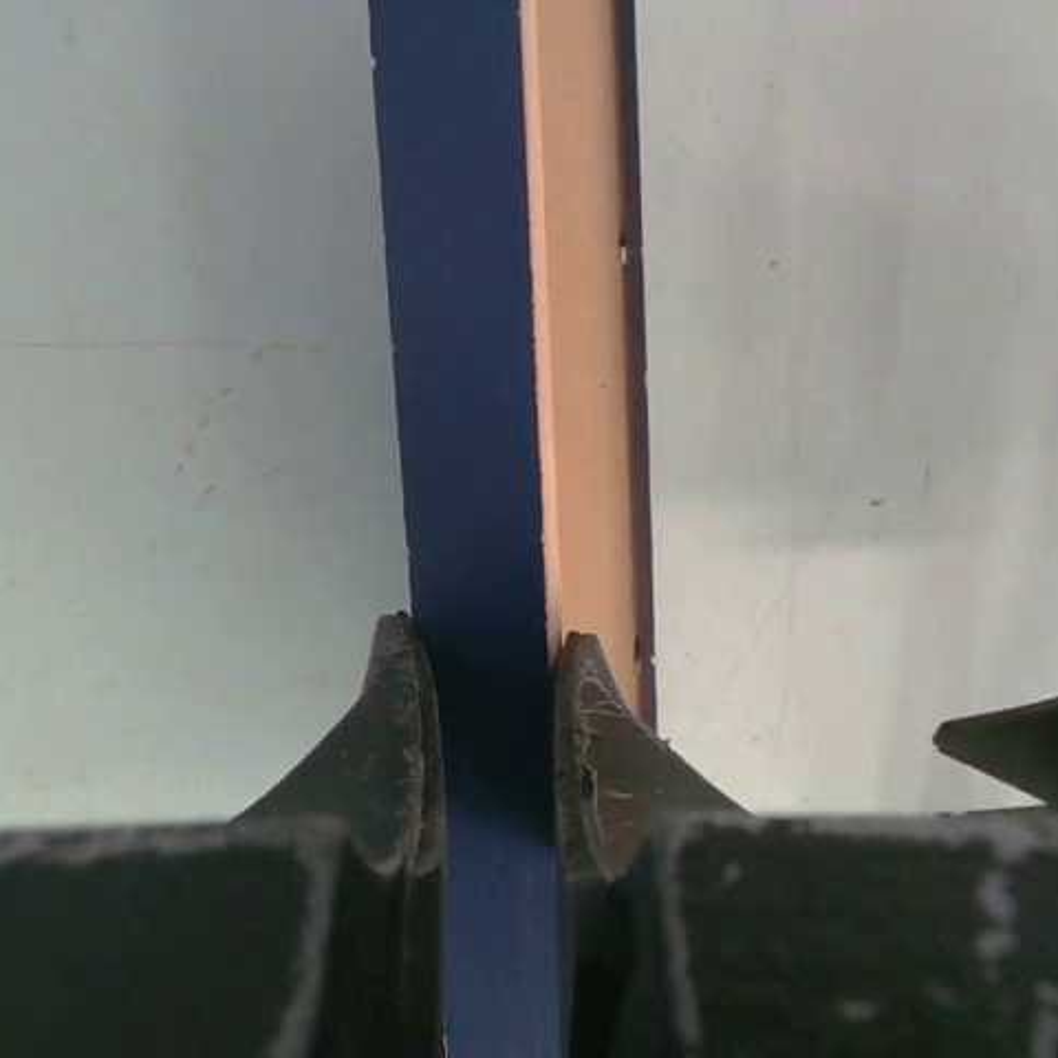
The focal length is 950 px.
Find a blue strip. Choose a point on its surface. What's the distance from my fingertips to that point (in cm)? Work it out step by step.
Where the fingertips would meet: pixel (521, 646), depth ≈ 14.9 cm
Blue strip: pixel (446, 42), depth ≈ 10.5 cm
Ahead = object depth - fingertip depth = 10.5 - 14.9 = -4.4 cm
Right of the fingertips ≈ -0.8 cm
Down from the fingertips ≈ -7.2 cm
Total distance = √(ahead² + right² + down²) = √((-4.4)² + (-0.8)² + (-7.2)²) = 8.5 cm
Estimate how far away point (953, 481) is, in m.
0.61
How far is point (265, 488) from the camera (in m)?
0.39
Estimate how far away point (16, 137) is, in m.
0.33
